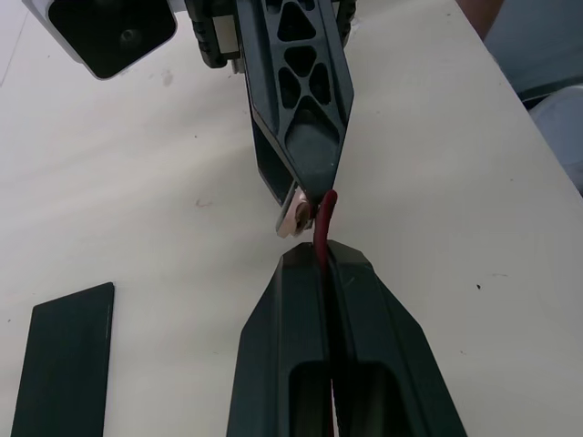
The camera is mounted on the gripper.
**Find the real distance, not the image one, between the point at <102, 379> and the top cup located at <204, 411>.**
not in this picture

**How far from the camera would you say the point at <13, 308> is?**
22.3 centimetres

**Point to a dark red strap.**
<324, 213>

